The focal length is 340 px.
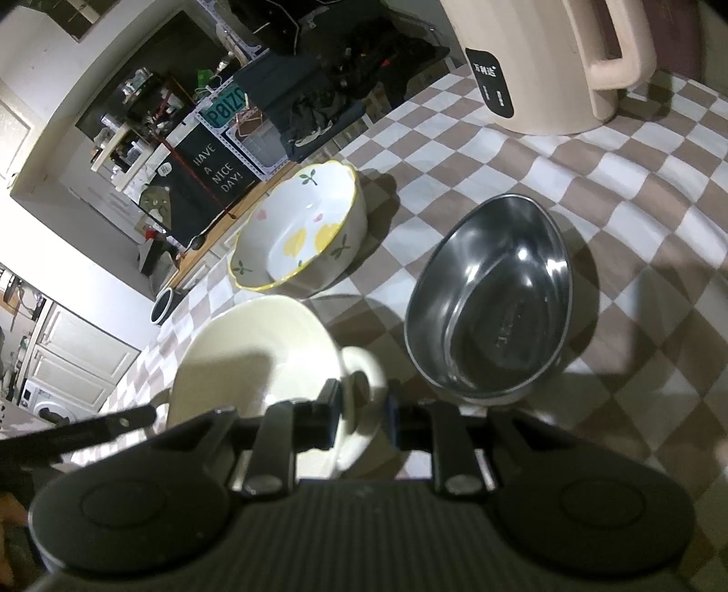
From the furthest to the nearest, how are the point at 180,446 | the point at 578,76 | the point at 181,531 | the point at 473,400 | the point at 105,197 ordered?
the point at 105,197
the point at 578,76
the point at 473,400
the point at 180,446
the point at 181,531

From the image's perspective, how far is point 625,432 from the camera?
121 millimetres

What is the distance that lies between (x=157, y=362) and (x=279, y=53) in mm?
1543

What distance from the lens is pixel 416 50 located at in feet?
4.080

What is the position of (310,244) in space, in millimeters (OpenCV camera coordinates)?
(-51, -61, 313)

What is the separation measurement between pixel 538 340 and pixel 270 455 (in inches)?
6.18

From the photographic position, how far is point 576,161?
207 mm

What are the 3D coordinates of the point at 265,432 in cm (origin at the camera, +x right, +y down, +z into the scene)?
(-2.4, 2.9, 7.4)

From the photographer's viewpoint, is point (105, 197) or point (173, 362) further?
point (105, 197)

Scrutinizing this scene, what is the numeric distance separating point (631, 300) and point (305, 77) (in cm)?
170.8

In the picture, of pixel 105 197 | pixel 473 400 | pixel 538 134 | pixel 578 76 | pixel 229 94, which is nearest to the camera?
pixel 473 400

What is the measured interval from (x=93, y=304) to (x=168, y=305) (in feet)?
1.962

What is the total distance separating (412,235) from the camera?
260 millimetres

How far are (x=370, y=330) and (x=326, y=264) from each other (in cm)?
6.3

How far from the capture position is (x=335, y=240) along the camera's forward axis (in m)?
0.248

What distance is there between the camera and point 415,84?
132.2 cm

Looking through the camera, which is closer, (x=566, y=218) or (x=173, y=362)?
(x=566, y=218)

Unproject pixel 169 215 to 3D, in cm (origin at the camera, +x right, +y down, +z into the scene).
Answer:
(-114.3, -54.6, 169.3)

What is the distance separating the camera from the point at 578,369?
0.151m

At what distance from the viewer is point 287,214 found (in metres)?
0.345

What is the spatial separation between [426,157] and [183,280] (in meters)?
1.982

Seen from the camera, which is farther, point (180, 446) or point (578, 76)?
point (578, 76)

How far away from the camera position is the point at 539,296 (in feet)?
0.590
